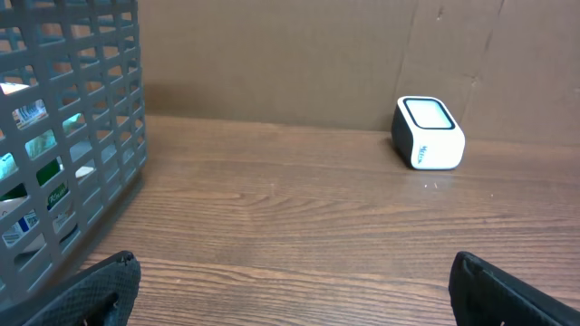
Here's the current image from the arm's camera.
how to center the jaws on the basket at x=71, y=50? left or right, up or down, how much
In mm, please. Use a full sentence.
=> To face the basket head-on, the hand should translate 171 mm left and 52 mm up.
What is the projected distance from the fingertips to the basket along the approach direction? In mm, please. Use a full sentence.
=> The forward distance from the fingertips along the tool axis to the basket is 171 mm.
